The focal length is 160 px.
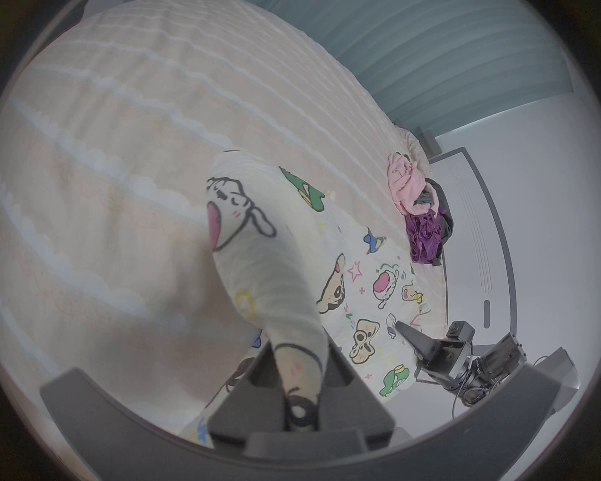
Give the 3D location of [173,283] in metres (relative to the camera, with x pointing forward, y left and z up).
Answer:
(0.090, 0.085, -0.029)

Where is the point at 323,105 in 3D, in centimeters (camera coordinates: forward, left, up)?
(28.1, -5.0, 28.7)

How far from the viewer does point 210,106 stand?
12.9 centimetres

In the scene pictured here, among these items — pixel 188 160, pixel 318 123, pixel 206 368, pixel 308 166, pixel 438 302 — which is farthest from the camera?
pixel 438 302

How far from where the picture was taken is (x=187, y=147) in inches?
4.37

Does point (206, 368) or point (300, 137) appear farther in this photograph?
point (300, 137)

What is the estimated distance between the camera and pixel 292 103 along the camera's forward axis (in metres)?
0.216

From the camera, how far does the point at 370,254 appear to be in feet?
0.642

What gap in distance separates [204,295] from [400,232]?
0.432 metres

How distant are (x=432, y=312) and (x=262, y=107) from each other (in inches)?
33.64

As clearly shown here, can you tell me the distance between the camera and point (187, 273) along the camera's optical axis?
0.098 m

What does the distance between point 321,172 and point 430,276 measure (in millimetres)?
684

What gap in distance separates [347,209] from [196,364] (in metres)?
0.248

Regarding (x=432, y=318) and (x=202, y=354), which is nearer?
(x=202, y=354)

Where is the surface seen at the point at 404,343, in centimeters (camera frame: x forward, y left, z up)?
(16.9, -13.9, -13.7)

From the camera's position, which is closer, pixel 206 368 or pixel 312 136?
pixel 206 368

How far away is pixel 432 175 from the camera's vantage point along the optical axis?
29.61 inches

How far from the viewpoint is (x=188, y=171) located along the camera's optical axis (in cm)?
11.0

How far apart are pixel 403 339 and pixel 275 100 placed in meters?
0.381

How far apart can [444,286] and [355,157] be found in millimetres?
1022

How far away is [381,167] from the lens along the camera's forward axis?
0.395 m

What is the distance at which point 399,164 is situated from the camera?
44.3cm

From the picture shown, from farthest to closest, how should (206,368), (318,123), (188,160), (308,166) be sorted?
1. (318,123)
2. (308,166)
3. (188,160)
4. (206,368)
